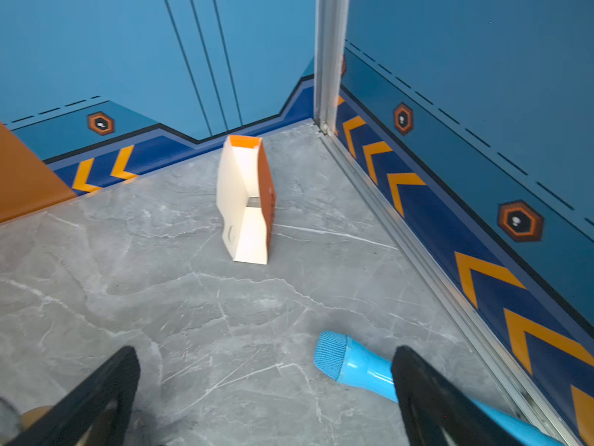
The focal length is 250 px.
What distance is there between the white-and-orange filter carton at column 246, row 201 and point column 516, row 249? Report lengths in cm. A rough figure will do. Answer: Around 37 centimetres
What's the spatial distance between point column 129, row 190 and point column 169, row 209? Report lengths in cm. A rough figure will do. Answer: Around 12 centimetres
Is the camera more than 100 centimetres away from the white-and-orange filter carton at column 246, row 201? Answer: No
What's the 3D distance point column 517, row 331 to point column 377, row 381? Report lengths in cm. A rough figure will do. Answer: Around 20 centimetres
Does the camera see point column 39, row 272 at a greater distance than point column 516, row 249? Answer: Yes
